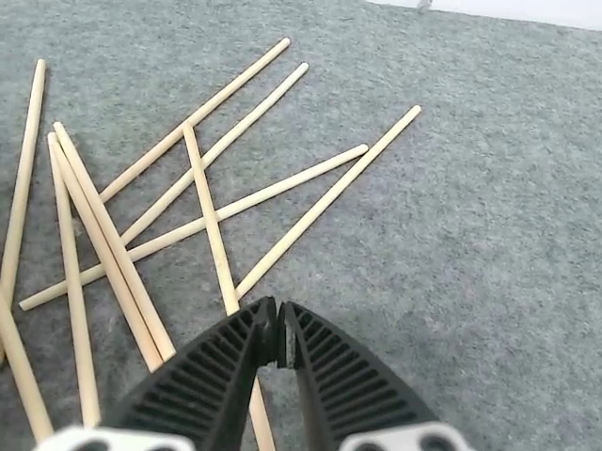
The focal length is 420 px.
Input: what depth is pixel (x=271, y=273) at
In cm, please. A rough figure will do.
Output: 19
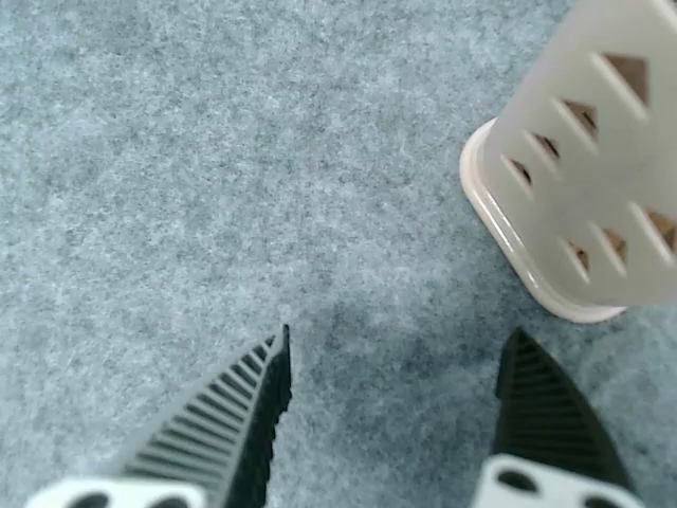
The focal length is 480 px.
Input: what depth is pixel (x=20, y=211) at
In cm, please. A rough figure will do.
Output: 14
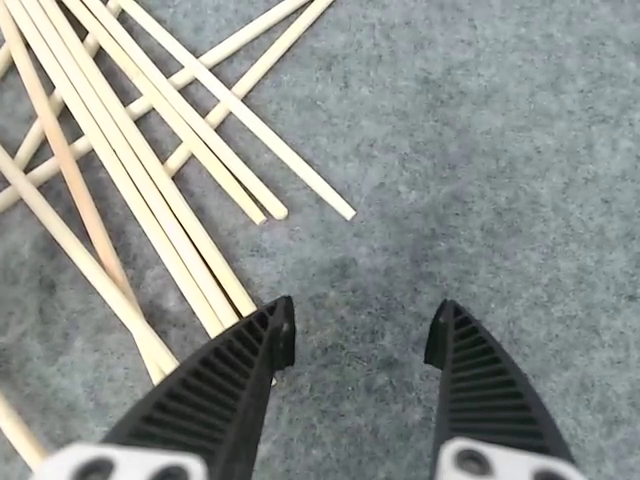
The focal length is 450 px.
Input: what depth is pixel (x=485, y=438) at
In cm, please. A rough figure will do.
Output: 8
